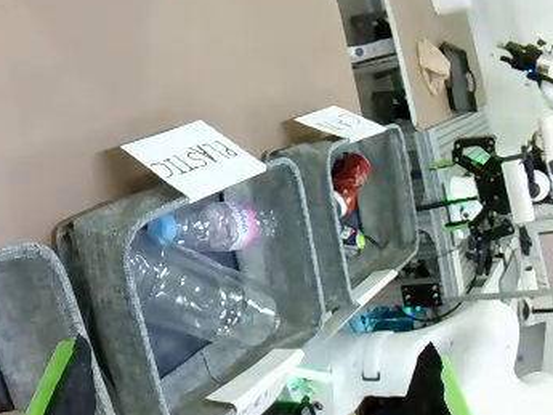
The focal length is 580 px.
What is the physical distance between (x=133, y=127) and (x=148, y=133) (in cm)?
2.1

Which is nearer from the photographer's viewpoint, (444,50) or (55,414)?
(55,414)

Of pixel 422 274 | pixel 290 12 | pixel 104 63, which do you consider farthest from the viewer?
pixel 422 274

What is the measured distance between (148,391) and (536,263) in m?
2.728

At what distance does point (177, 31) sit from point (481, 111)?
222.8 centimetres

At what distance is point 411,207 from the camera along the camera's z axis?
0.985 metres

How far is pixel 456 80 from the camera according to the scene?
223.0cm

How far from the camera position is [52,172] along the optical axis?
0.511 meters

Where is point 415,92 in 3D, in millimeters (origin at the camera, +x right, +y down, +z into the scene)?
(464, -378, 1860)

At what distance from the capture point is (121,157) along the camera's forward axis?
0.584 meters

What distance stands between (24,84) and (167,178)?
16.1 centimetres

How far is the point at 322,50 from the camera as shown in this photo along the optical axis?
0.983m

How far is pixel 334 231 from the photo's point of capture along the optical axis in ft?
2.445

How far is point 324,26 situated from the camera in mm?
1001

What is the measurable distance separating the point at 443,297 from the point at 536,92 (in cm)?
175.7

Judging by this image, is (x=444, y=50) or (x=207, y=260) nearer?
(x=207, y=260)

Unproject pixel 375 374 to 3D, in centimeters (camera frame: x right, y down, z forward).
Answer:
(17.2, 28.0, 94.8)

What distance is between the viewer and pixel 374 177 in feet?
3.290

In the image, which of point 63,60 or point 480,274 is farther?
point 480,274

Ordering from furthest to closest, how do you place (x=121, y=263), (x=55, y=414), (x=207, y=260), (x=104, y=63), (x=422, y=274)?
(x=422, y=274) → (x=207, y=260) → (x=104, y=63) → (x=121, y=263) → (x=55, y=414)

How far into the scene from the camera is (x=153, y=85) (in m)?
0.633

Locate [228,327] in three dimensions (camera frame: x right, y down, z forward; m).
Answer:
(-0.056, 0.143, 0.681)

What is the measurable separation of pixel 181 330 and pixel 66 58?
12.38 inches
